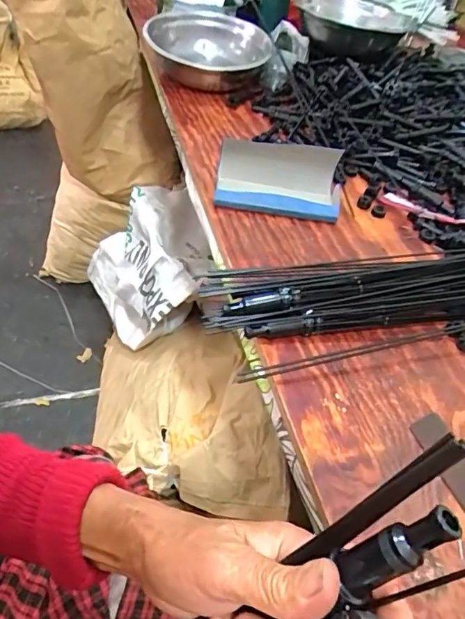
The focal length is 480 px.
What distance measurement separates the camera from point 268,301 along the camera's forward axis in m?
0.49

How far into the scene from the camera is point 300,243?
1.984 feet

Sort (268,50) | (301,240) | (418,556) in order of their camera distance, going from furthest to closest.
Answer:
(268,50) → (301,240) → (418,556)

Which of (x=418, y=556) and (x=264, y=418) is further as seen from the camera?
(x=264, y=418)

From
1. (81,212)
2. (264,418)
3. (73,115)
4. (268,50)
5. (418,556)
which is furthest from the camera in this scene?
(81,212)

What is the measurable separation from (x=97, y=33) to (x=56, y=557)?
43.72 inches

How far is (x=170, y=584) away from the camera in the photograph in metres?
0.24

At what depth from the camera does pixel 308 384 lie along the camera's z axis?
45.6cm

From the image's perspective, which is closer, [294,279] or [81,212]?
[294,279]

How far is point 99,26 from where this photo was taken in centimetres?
106.9

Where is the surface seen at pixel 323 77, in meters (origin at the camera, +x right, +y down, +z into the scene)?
(0.156, -0.399, 0.829)

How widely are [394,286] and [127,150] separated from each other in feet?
3.04

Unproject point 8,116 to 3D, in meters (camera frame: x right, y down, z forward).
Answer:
(-1.049, -0.903, 2.258)

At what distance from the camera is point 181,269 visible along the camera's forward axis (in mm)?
933

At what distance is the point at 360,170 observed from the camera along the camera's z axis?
2.366ft

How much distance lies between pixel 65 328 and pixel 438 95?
1.16 metres

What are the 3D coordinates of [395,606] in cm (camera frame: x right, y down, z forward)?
(7.0, 12.8, 20.7)

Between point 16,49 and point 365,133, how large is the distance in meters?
2.21

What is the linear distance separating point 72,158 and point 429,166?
88.0 centimetres

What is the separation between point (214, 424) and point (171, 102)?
0.56m

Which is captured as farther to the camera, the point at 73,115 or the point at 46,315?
the point at 46,315

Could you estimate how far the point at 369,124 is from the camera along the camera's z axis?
0.76 metres

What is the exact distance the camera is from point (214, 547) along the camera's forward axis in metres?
0.23
